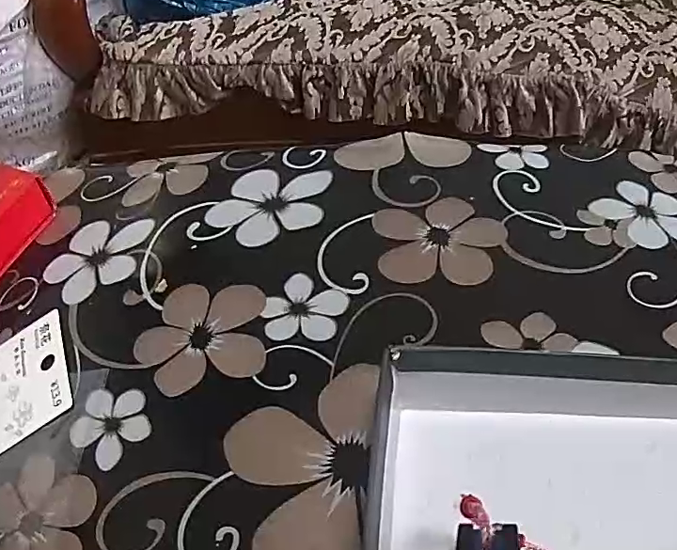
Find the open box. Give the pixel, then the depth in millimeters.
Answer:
(590, 377), 198 millimeters

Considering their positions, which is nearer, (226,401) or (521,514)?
(521,514)

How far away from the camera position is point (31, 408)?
26.3 centimetres

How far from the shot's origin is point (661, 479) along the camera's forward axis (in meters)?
0.190

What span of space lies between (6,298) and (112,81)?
0.541 meters

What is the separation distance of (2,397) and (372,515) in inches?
8.62

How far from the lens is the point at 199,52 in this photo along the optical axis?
28.51 inches

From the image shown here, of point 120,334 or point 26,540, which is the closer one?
point 26,540

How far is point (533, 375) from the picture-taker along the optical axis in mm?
204

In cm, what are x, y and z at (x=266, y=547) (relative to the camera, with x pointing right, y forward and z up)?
(-3.1, 20.2, -10.0)

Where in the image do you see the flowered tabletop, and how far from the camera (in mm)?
(228,316), 282 mm

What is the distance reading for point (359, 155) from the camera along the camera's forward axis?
1.158 feet

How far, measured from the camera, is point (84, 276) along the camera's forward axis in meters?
0.320

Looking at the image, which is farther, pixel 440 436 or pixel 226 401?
pixel 226 401

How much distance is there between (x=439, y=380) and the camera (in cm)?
21.3

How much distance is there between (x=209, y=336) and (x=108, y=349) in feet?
0.186

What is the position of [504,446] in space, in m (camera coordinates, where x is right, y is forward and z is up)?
(0.064, 0.212, -0.066)

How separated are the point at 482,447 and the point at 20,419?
228mm

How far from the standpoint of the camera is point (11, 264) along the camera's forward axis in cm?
34.3
